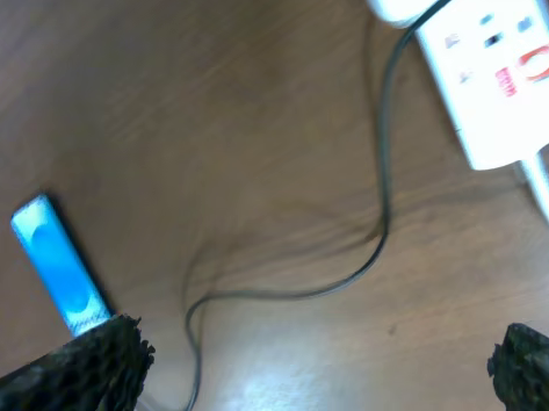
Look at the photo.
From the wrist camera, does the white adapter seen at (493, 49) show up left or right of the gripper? Right
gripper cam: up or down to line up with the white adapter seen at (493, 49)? Up
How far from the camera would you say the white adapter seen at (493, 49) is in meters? ~0.221 m
